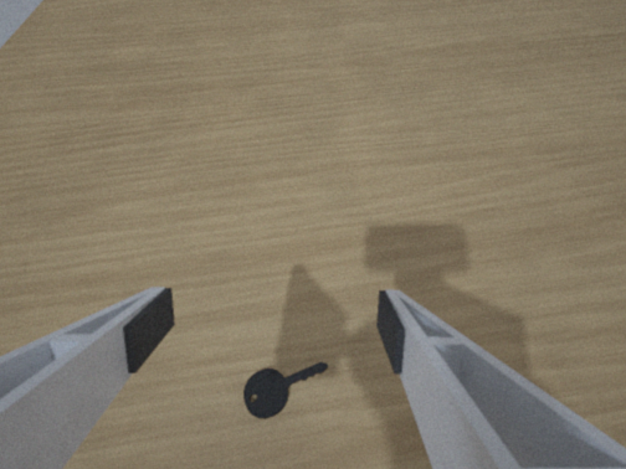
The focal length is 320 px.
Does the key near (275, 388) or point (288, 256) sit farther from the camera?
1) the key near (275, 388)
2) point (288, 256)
2

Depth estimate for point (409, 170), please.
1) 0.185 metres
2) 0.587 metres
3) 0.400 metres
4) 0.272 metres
4

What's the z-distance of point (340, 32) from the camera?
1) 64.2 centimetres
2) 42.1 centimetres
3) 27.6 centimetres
2

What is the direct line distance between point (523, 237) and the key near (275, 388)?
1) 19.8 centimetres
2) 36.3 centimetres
1

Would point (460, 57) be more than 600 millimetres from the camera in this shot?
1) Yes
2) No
2

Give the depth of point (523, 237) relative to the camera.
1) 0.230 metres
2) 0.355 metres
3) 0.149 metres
1

